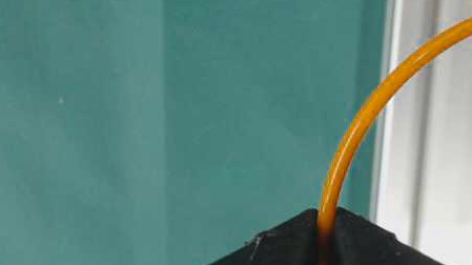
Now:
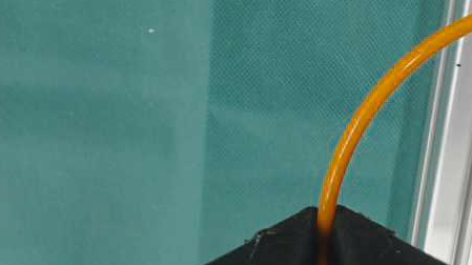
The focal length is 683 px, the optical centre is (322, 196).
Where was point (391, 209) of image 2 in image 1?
out of view
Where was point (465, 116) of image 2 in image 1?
out of view
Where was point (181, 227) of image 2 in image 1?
[141, 28]
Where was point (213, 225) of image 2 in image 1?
[175, 24]
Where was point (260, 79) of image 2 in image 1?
out of view
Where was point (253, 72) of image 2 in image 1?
out of view
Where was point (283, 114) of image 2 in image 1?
out of view
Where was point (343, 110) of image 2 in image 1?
out of view
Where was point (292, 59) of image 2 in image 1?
out of view
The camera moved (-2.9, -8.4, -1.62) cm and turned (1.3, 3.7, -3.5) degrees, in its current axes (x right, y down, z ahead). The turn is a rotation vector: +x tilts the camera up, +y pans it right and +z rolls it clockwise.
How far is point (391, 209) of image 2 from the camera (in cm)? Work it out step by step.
In image 1: out of view, so can't triangulate
Depth ≈ 30.9 cm
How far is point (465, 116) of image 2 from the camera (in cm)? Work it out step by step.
In image 1: out of view, so can't triangulate
Depth ≈ 27.3 cm
